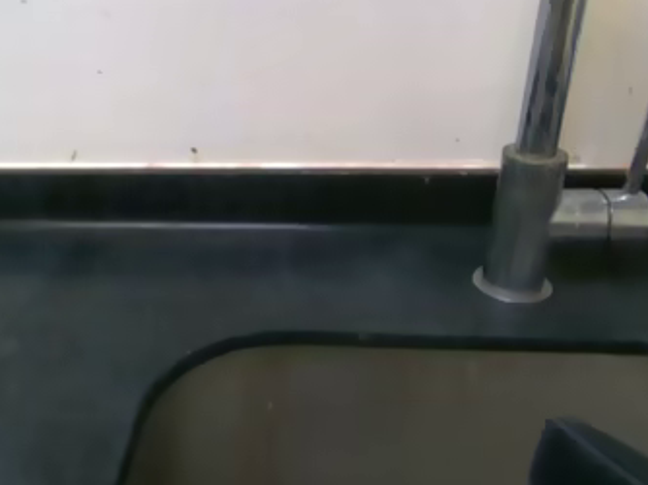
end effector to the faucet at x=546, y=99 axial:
0.275 metres
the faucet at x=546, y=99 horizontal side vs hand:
Right
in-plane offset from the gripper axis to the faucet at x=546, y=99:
0.171 metres to the right, then 0.033 metres down
